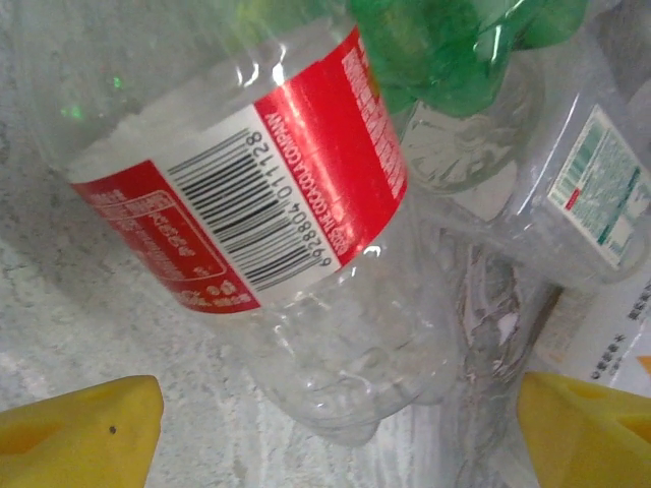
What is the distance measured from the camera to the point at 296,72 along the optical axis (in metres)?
0.06

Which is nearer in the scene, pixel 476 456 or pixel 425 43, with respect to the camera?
pixel 425 43

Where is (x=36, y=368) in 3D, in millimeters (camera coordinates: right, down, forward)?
(-79, 33, 106)

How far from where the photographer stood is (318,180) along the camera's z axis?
0.06 meters

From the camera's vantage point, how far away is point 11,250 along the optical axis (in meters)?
0.10

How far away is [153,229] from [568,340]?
24.0cm

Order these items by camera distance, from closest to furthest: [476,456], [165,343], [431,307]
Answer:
[165,343] < [431,307] < [476,456]

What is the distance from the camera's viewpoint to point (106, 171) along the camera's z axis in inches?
2.20

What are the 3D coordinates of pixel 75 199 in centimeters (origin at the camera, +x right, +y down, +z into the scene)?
(-6.3, -1.1, 9.8)

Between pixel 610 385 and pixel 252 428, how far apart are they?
0.19 m

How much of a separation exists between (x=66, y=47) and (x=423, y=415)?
22.1 cm

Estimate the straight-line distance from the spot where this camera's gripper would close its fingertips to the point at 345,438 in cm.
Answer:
11.2

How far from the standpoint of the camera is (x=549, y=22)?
0.283ft

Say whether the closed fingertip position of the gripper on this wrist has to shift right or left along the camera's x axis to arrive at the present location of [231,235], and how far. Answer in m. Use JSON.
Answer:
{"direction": "left", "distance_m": 0.016}

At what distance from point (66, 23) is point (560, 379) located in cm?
13.0

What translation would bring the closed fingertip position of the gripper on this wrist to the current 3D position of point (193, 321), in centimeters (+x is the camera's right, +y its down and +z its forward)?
(-4.5, -1.0, 3.4)

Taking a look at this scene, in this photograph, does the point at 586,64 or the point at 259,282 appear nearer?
the point at 259,282

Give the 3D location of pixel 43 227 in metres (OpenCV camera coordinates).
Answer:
(-0.070, -0.004, 0.097)

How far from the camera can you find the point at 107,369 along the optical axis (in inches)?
4.60

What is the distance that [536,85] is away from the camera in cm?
9.8

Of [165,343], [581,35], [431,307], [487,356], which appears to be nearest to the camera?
[581,35]

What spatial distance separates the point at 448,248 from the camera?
0.18m

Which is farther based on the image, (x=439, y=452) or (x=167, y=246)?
(x=439, y=452)

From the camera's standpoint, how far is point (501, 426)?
0.931 feet

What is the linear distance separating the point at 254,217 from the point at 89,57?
2.59 inches

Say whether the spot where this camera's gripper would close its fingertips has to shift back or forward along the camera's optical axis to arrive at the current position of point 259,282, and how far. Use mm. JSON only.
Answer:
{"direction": "back", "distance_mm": 26}

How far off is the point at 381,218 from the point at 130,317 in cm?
8.4
